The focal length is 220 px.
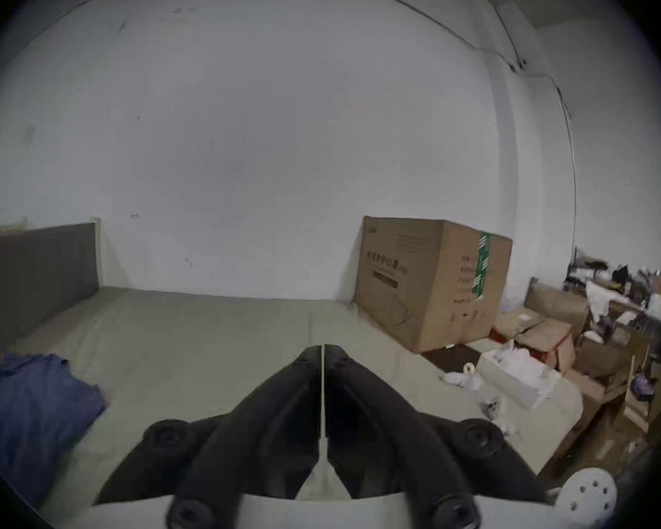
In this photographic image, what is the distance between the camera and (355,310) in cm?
112.1

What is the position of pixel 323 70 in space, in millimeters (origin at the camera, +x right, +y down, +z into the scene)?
(-26, -1105, 931)

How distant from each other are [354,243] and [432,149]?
0.839 meters

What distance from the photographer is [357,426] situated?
6.5cm

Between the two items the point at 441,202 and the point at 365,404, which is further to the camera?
the point at 441,202

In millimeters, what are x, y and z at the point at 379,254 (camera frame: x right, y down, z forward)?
(237, -50, 1053)

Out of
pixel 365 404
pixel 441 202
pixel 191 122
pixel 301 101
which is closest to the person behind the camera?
pixel 365 404

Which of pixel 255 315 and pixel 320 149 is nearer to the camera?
pixel 255 315

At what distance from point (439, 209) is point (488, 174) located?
0.650 meters

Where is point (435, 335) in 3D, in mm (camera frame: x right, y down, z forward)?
(397, 270, 749)

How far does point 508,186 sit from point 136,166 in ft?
8.728

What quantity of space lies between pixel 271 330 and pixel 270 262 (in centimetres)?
41.6

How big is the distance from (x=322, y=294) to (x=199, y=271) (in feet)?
2.219

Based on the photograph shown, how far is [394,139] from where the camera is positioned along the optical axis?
1144 millimetres

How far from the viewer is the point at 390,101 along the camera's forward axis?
1.079 m

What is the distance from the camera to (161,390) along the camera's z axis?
0.363m

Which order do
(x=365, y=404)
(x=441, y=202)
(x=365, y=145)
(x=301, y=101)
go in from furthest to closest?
(x=441, y=202) → (x=365, y=145) → (x=301, y=101) → (x=365, y=404)

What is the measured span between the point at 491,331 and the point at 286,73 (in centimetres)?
173.9

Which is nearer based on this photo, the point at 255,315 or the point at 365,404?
the point at 365,404

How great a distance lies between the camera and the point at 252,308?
3.159 feet

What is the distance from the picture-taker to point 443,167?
1.269 meters

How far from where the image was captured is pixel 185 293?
975 millimetres

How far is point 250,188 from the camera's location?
3.249 ft
